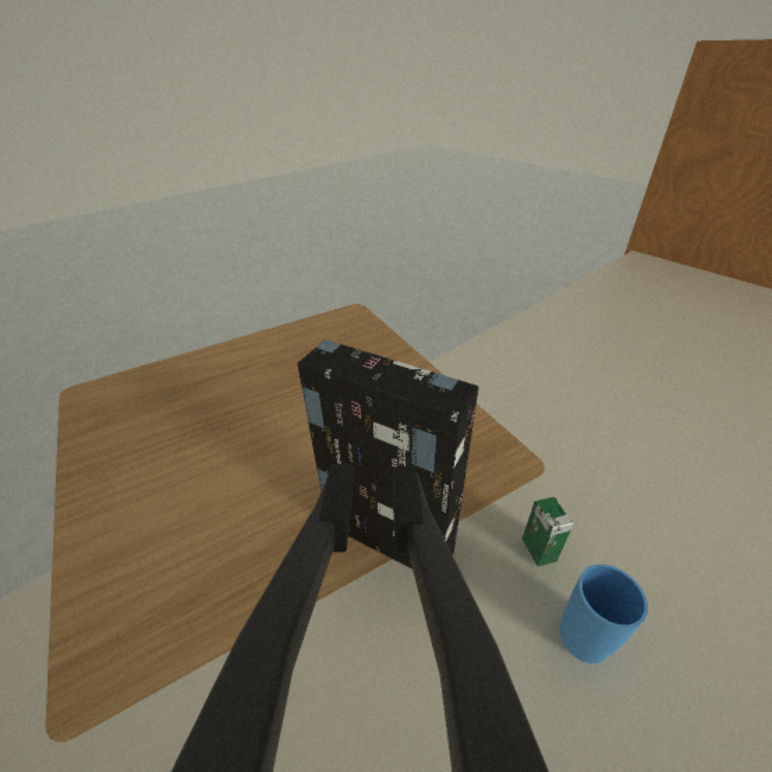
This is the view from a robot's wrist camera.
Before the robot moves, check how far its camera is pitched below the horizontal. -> 39 degrees
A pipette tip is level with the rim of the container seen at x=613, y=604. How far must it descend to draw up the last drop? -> 2.2 inches
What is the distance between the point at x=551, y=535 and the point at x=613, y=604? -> 2.1 inches
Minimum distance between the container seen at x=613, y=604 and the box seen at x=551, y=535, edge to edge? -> 1.3 inches
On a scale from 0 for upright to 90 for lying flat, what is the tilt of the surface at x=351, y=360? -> 90 degrees
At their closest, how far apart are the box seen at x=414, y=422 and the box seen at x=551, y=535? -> 2.2 inches
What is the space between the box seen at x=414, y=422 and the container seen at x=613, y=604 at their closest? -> 3.2 inches
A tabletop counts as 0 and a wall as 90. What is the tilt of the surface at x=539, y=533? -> 90 degrees
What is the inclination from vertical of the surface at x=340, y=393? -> 0 degrees
